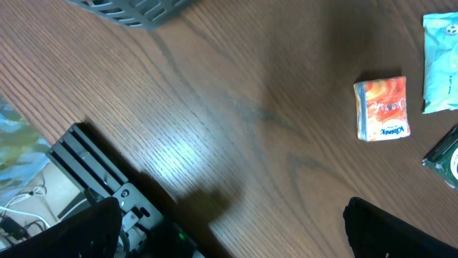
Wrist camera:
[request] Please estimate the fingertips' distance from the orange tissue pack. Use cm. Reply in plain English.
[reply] Distance from the fingertips to the orange tissue pack: 26.1 cm.
